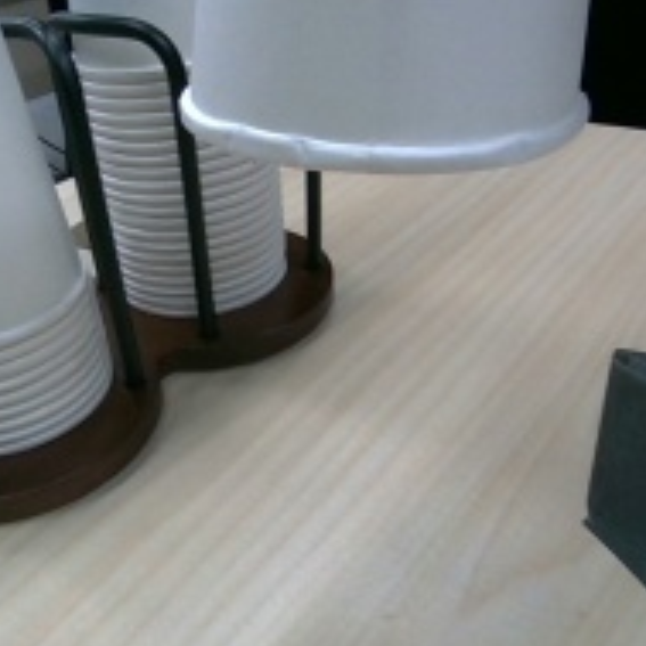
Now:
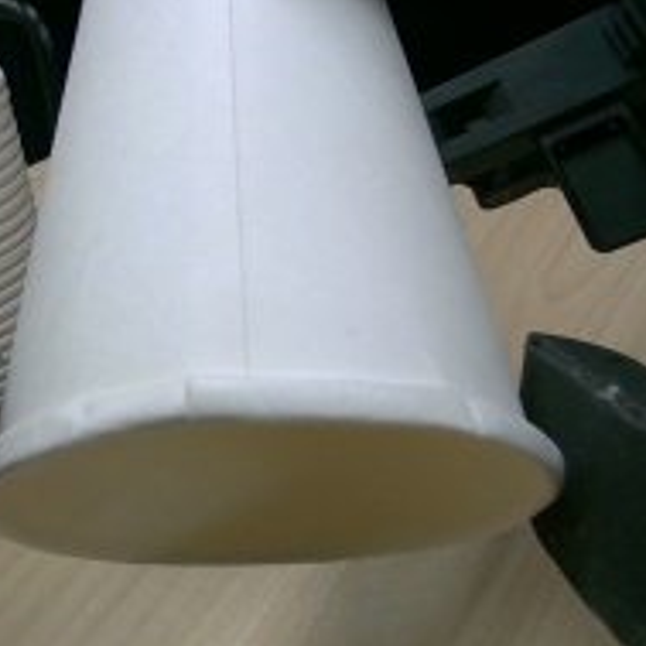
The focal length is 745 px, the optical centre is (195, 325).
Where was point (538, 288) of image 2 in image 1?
out of view
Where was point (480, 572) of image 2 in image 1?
out of view
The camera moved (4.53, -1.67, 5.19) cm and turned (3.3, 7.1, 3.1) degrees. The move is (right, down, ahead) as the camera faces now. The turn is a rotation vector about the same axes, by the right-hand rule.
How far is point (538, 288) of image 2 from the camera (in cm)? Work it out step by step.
In image 1: out of view, so can't triangulate
Depth ≈ 30.5 cm
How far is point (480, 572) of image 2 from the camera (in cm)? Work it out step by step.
In image 1: out of view, so can't triangulate
Depth ≈ 18.6 cm
